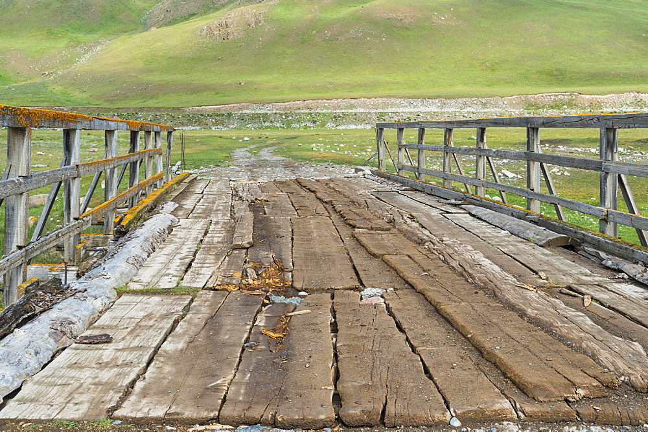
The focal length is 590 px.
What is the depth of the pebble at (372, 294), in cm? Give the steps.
Opposite edges: (360, 294), (385, 290)
True size ≈ 20.3 cm
Size in pixels = √((385 - 360)² + (294 - 290)²) = 25 px
Distance from the camera = focal length · true size / size in pixels = 590 · 20.3 / 25 = 479.1 cm
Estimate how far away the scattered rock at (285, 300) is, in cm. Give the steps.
Opposite edges: (269, 297), (302, 300)
True size ≈ 26.0 cm
Size in pixels = √((302 - 269)² + (300 - 297)²) = 33 px
Distance from the camera = focal length · true size / size in pixels = 590 · 26.0 / 33 = 464.8 cm
